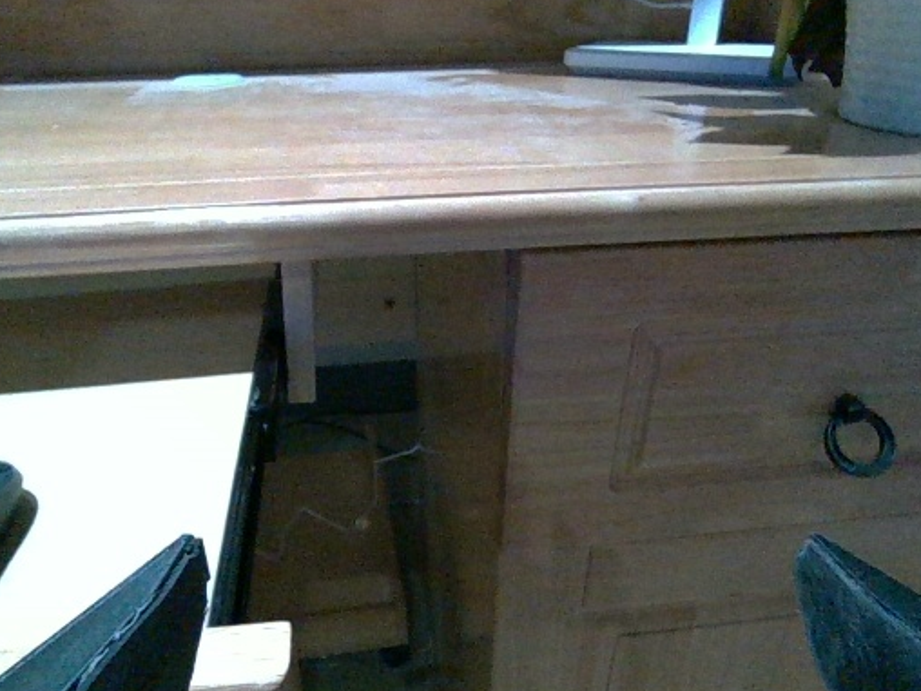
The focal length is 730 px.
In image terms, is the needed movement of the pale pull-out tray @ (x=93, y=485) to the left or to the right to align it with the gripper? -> right
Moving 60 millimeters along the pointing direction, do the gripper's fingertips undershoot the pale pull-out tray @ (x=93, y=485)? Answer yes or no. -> yes
